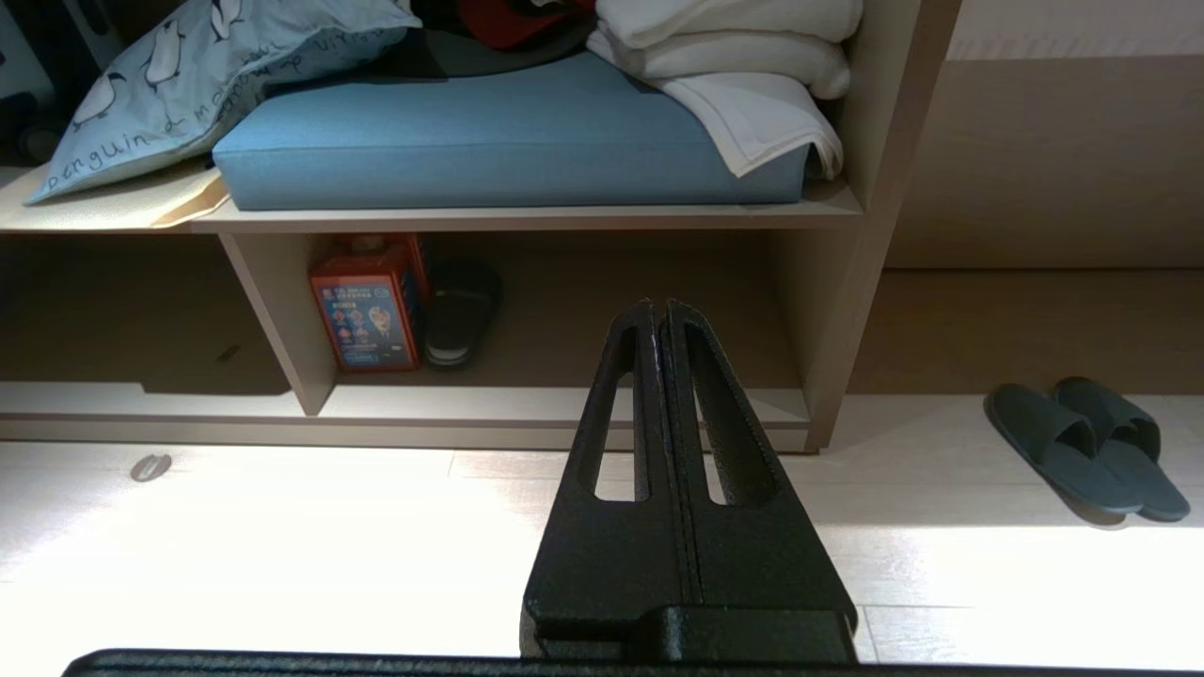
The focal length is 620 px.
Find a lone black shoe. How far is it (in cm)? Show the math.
Location: (462, 316)
Edges: (429, 309), (494, 316)
Span in the image = sqrt((494 - 429)^2 + (316 - 309)^2) = 65 px
True span: about 11.4 cm
Distance from the camera = focal length * true span / span in the image = 620 * 11.4 / 65 = 108.7 cm
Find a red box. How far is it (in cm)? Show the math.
Location: (366, 307)
Edges: (318, 306), (425, 301)
Span in the image = sqrt((425 - 318)^2 + (306 - 301)^2) = 107 px
True span: about 16.7 cm
Distance from the camera = focal length * true span / span in the image = 620 * 16.7 / 107 = 96.8 cm
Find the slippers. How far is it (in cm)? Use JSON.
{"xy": [1083, 448], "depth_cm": 93.3}
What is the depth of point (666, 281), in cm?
121.4
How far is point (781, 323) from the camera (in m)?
1.10
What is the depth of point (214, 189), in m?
0.78
